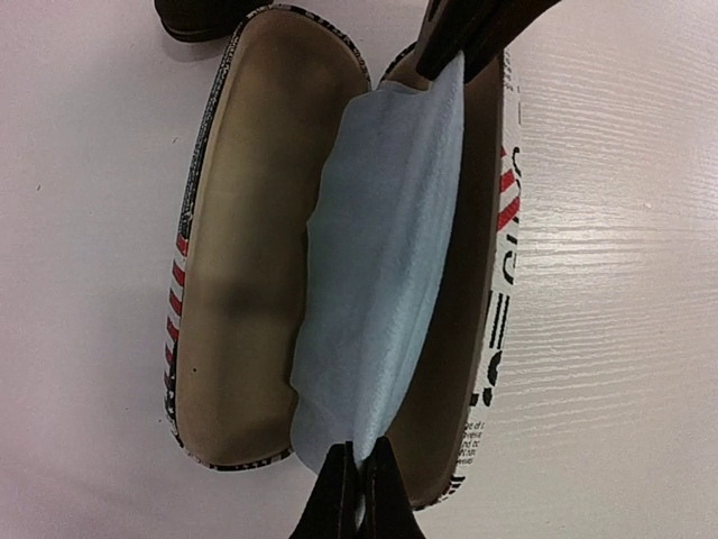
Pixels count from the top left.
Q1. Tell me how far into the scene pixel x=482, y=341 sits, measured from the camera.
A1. Around 89 mm.

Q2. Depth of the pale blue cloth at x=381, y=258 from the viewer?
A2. Around 90 mm.

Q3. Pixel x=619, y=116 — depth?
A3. Around 137 mm.

